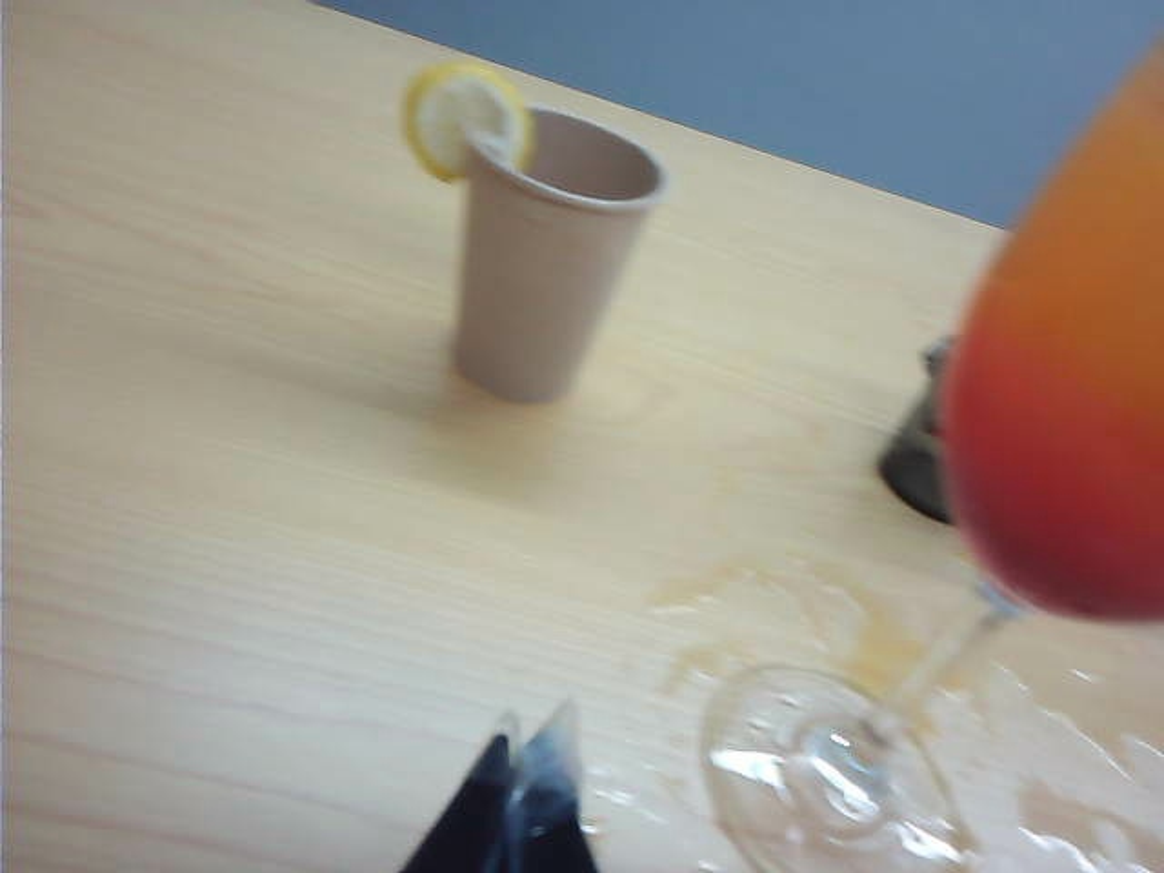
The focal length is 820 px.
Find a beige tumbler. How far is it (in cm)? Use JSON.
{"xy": [551, 228], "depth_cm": 27.3}
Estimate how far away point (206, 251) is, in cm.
34.6
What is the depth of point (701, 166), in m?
0.61
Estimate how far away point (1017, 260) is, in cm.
14.4
